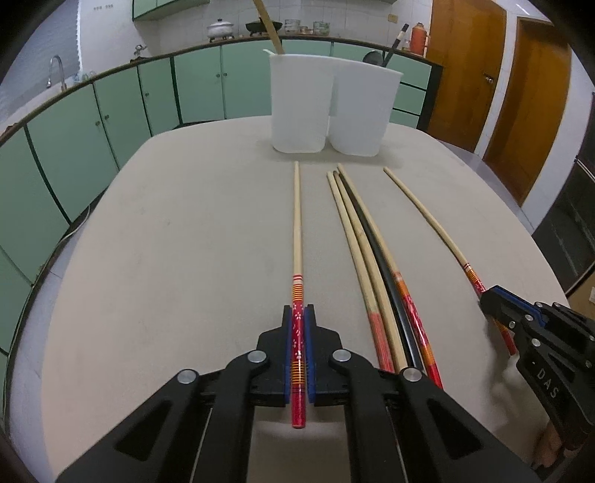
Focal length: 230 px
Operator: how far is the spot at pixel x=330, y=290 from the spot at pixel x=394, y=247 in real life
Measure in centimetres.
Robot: about 6.9 cm
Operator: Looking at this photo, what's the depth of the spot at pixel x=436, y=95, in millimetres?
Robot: about 1181 mm
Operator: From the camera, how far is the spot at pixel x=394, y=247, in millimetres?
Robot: about 170 mm
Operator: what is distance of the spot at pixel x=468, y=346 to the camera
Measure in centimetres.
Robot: about 11.6 cm
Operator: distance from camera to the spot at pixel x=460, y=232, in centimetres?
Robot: about 18.8 cm
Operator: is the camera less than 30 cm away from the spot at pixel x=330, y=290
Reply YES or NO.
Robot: YES
